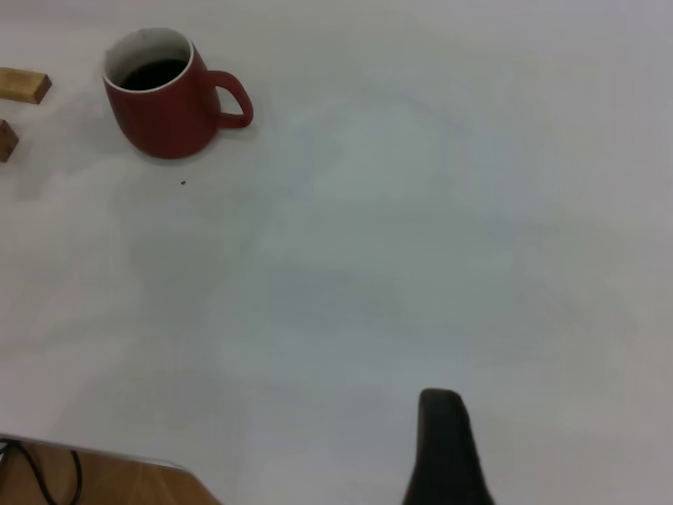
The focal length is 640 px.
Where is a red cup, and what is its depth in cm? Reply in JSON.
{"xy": [163, 100], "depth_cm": 53.5}
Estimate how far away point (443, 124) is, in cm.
61.8
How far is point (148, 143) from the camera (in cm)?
58.1
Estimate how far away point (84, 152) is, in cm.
61.7
